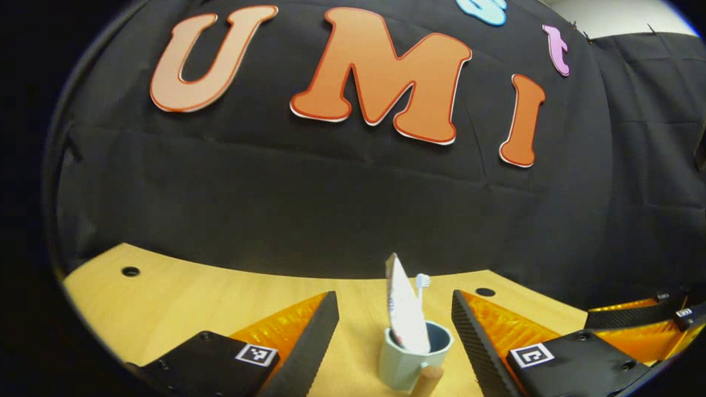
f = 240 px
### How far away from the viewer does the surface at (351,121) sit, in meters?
0.503 metres

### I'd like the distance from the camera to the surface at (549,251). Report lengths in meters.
0.746 metres

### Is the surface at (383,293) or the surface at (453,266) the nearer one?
The surface at (383,293)

